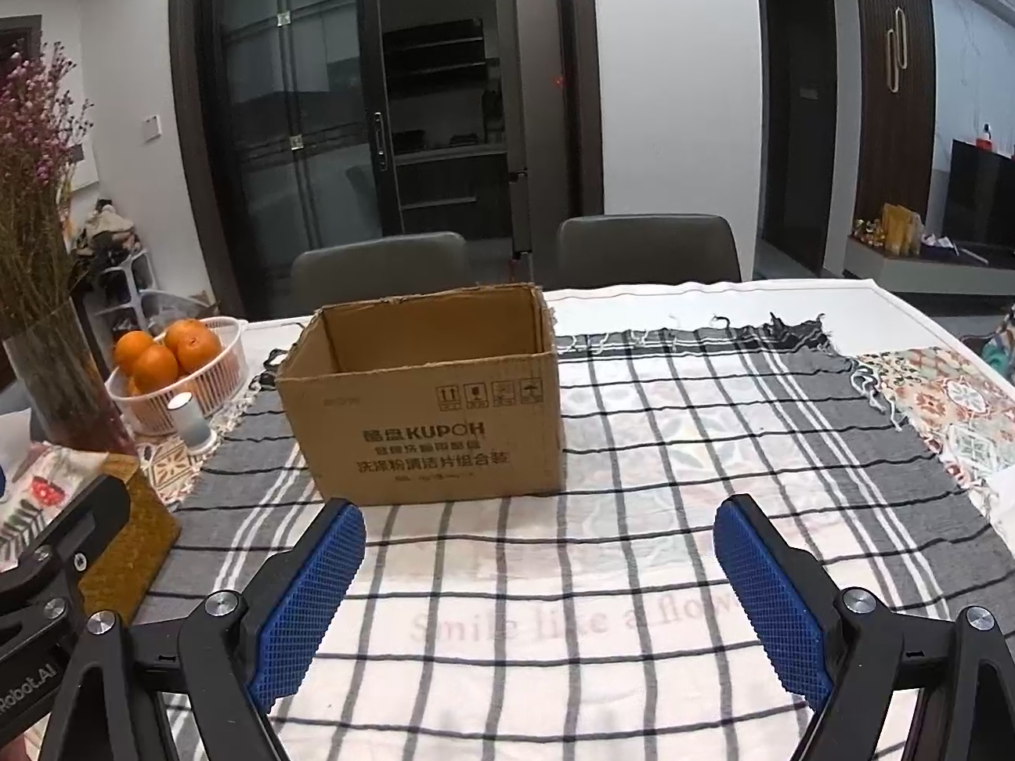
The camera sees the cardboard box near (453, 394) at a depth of 37 cm.
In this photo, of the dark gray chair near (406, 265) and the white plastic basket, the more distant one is the dark gray chair.
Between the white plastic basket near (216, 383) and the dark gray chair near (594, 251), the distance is 70 cm.
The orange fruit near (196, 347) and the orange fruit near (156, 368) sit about 7 cm from each other.
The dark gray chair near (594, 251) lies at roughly 90 cm from the camera.
